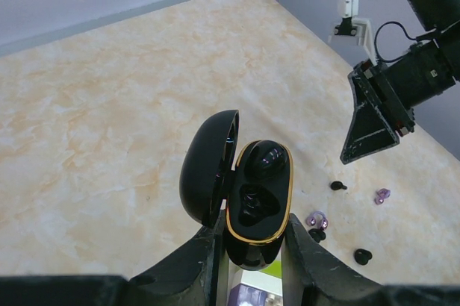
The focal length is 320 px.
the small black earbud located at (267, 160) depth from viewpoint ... 12.2 cm
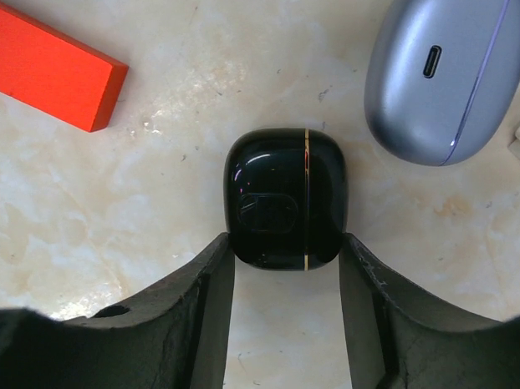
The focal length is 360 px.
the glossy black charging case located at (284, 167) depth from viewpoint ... 12.3 cm
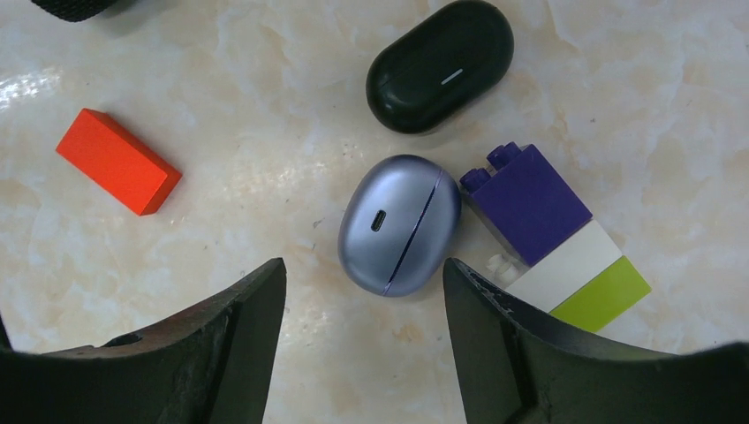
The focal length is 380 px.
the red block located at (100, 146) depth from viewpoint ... 17.6 cm
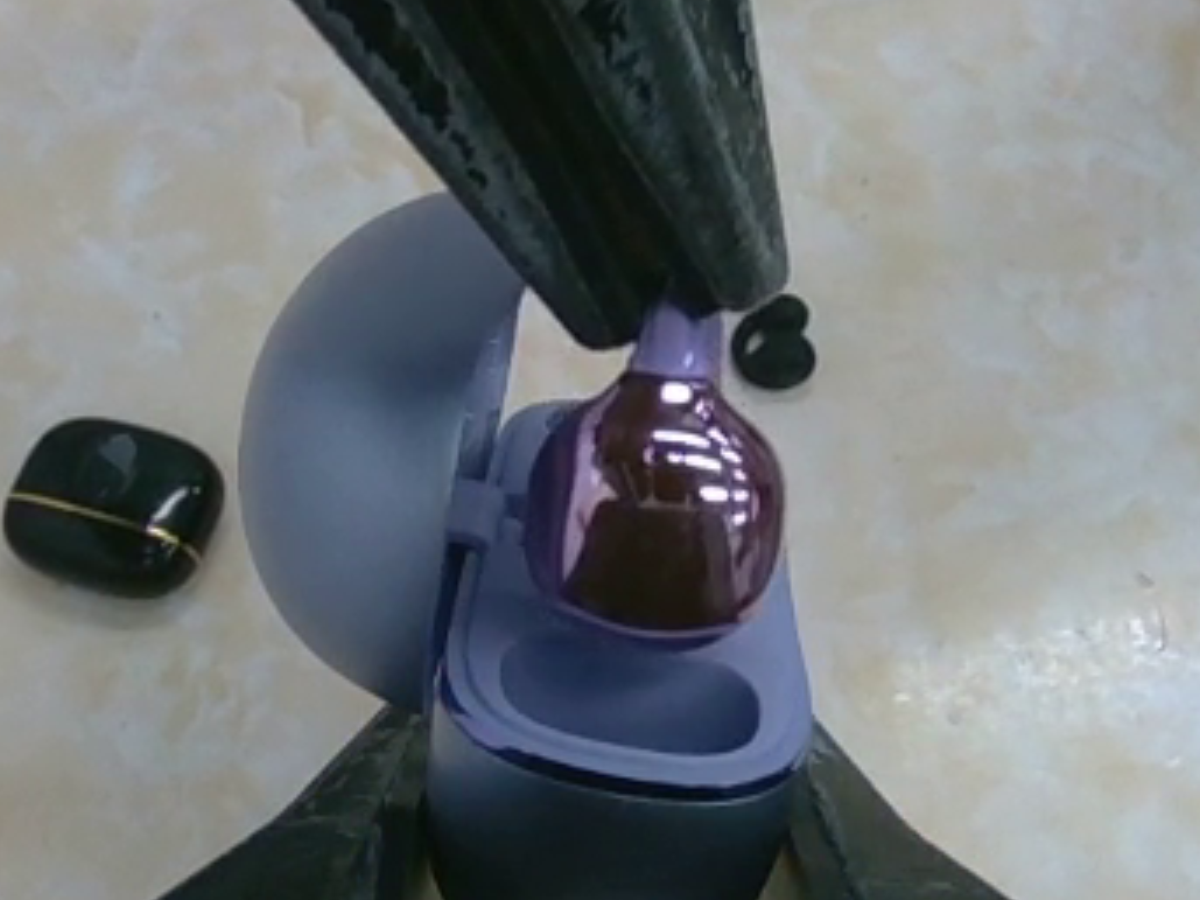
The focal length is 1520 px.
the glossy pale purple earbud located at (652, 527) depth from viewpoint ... 9.9 cm
